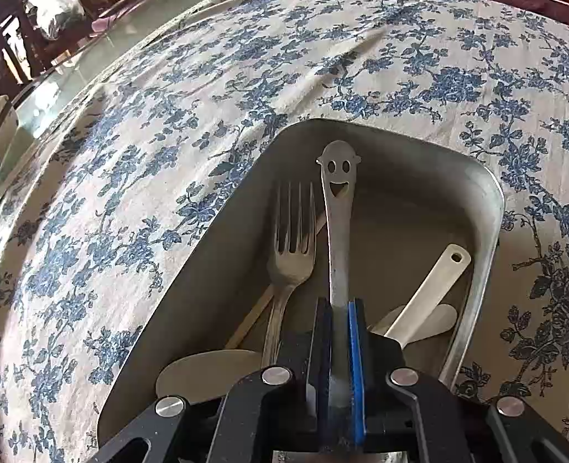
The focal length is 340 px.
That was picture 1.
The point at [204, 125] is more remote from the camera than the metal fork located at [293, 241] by 0.099 m.
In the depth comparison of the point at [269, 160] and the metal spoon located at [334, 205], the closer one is the metal spoon located at [334, 205].
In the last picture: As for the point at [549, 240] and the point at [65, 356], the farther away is the point at [65, 356].
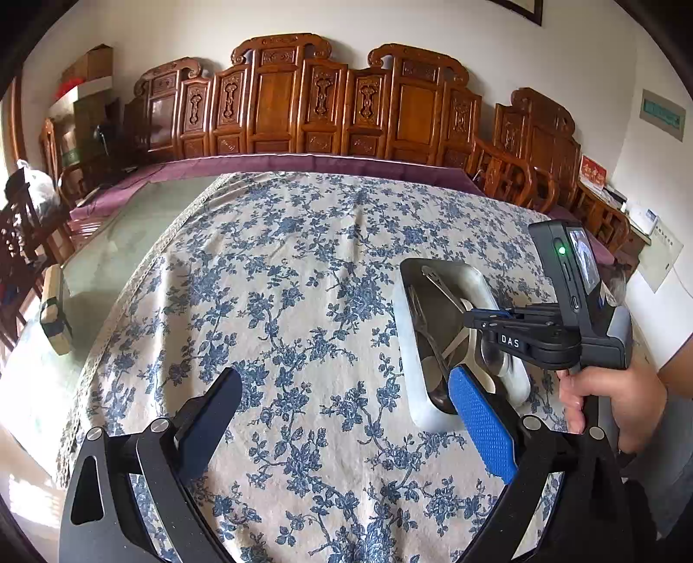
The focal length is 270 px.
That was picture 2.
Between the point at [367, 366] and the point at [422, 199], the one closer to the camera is the point at [367, 366].
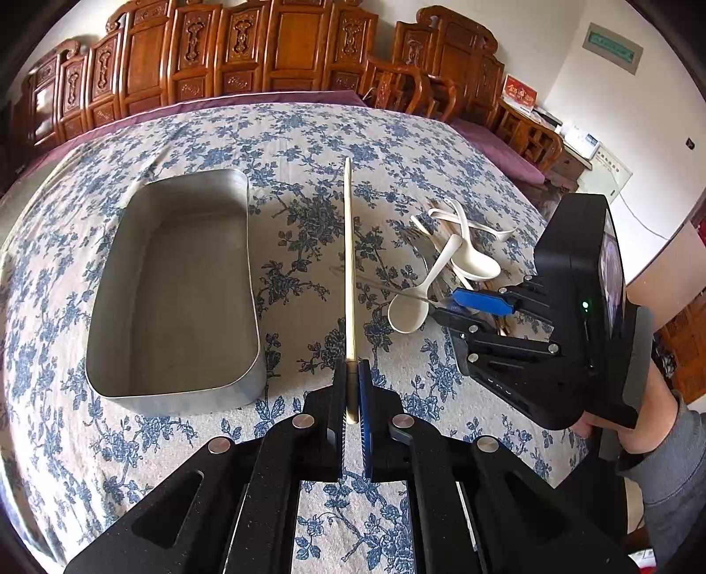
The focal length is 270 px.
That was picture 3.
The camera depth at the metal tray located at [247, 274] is 0.226 m.
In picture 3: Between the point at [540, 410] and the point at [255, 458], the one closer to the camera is the point at [255, 458].
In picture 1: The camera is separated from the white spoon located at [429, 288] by 0.152 m.
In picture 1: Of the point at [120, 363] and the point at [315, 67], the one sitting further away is the point at [315, 67].
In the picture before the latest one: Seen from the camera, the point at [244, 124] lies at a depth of 1.092 m.
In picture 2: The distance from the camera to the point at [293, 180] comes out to 0.626 m.
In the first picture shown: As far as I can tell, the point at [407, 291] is 0.172 m from the camera.
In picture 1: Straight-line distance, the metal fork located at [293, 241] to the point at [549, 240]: 0.162 m.
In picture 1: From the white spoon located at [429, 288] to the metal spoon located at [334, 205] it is 0.062 m.
